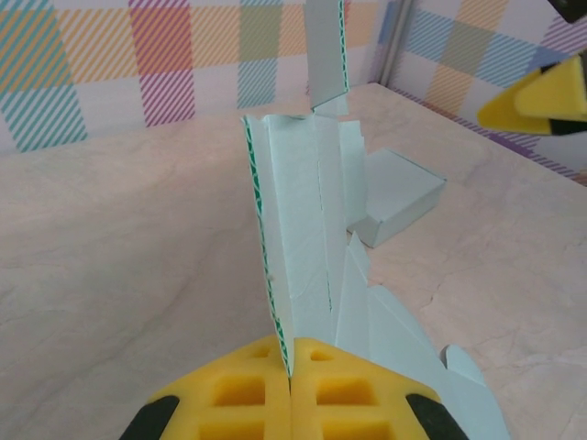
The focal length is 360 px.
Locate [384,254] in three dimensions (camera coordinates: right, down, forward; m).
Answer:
(0.112, 0.039, 0.419)

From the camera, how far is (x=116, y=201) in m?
0.428

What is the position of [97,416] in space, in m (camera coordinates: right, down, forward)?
(-0.136, 0.139, 0.253)

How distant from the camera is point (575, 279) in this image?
16.81 inches

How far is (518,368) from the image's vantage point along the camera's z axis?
326 millimetres

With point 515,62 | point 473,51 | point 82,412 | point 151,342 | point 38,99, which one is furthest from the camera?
point 473,51

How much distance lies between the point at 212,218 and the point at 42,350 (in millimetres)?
207

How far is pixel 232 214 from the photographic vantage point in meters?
0.437

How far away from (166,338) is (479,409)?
26.4 centimetres

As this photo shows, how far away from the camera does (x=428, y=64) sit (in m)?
0.822

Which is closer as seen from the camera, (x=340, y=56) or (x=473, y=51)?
(x=340, y=56)

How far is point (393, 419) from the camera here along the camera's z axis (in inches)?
2.24

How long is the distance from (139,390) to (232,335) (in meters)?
0.082

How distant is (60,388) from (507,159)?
72.6cm

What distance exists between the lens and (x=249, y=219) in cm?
43.4

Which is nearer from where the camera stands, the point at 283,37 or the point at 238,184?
the point at 238,184

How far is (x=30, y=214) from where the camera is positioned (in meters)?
0.393

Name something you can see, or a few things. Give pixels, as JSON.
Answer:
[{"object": "paper box", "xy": [298, 257]}]
